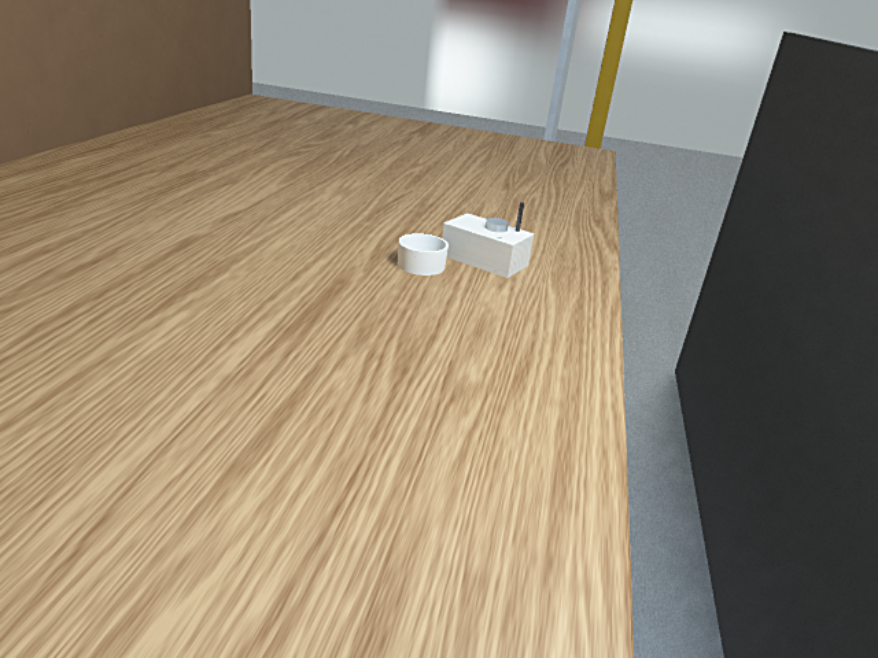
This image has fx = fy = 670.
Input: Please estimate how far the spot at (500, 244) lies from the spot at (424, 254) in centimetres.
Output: 11 cm
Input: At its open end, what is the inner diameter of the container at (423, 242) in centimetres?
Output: 6 cm
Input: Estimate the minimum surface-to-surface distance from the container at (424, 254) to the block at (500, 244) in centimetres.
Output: 2 cm
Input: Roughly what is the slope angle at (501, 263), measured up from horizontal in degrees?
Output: 89°
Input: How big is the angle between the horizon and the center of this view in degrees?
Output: 28°
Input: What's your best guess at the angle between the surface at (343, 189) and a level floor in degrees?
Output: 0°
